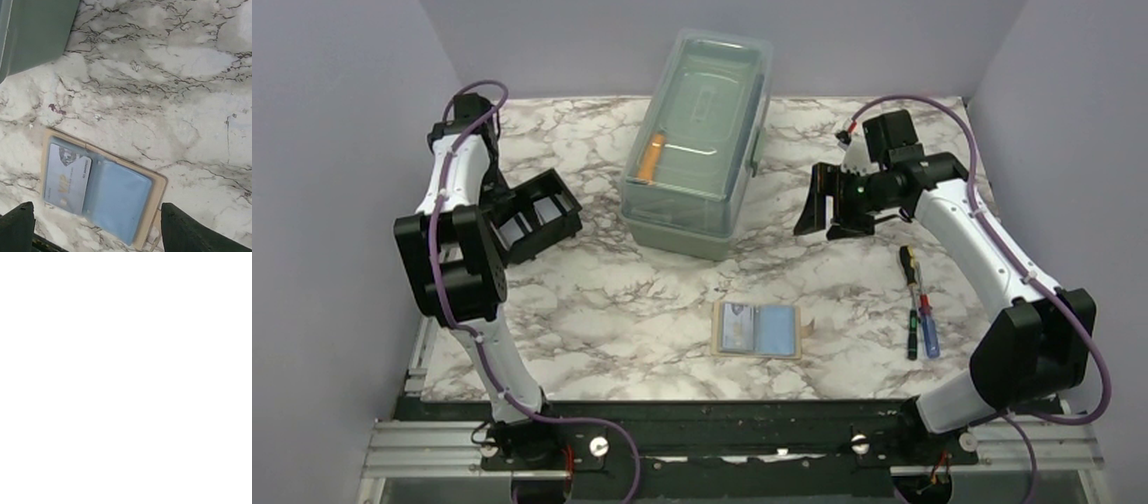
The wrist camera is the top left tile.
fingers to the dark grey card located at 66,176 forward along the gripper's pointing direction ... 14 centimetres
the light blue card located at 121,201 ahead of fingertips along the gripper's pointing direction ... 11 centimetres
